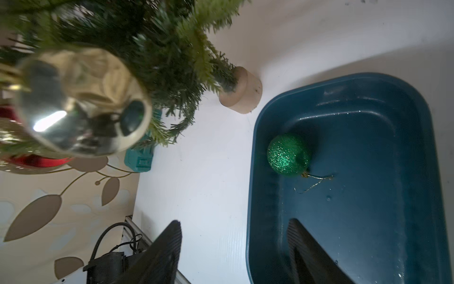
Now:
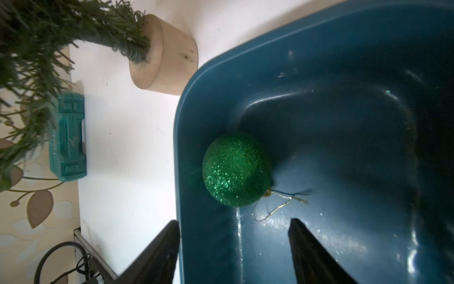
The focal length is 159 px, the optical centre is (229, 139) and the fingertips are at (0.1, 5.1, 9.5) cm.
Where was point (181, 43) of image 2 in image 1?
[255, 83]
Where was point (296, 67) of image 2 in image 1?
[329, 100]
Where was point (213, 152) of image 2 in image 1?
[276, 142]
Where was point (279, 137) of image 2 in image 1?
[315, 140]
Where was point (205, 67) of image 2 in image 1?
[279, 96]
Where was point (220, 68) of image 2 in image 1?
[287, 97]
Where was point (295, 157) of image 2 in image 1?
[325, 152]
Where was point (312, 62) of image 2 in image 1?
[337, 98]
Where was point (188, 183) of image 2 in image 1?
[258, 158]
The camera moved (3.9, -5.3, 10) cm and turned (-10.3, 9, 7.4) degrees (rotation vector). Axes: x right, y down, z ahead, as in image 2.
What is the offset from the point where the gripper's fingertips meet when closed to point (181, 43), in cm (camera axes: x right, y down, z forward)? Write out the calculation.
Same point in image 1: (255, 83)
Lens distortion: small
With the camera's turn undone = (255, 83) rotated by (10.3, -9, -7.4) degrees = (221, 48)
Disparity in x = 221 − 181 = 40 px
Pixels from centre = 221 − 229 = -8 px
Depth = (focal length × move right − pixels from centre × move ahead) ÷ disparity = (159 × 3.9 − (-8) × 10) ÷ 40 = (620.1 − (-80)) ÷ 40 = 700.1 ÷ 40 = 17.5 cm
Right of the camera ≈ -5.4 cm
Down from the camera ≈ -9.8 cm
From the fingertips = (right, down, depth) − fingertips = (-5.4, -9.8, 17.5) − (0.1, 5.1, 9.5) = (-5.5, -14.9, 8.0) cm
If I closed now, would that point be between the fingertips? no
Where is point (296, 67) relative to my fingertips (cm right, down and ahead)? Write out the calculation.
Same point in image 1: (329, 100)
Lens distortion: small
With the camera's turn undone = (329, 100) rotated by (10.3, -9, -7.4) degrees = (295, 61)
Disparity in y = 61 − 67 = -6 px, too small to triangulate
Estimated depth ≈ 10.6 cm
Right of the camera ≈ 4.5 cm
Down from the camera ≈ -4.5 cm
From the fingertips = (right, down, depth) − fingertips = (4.5, -4.5, 10.6) − (0.1, 5.1, 9.5) = (4.4, -9.6, 1.1) cm
If I closed now, would that point be between the fingertips? no
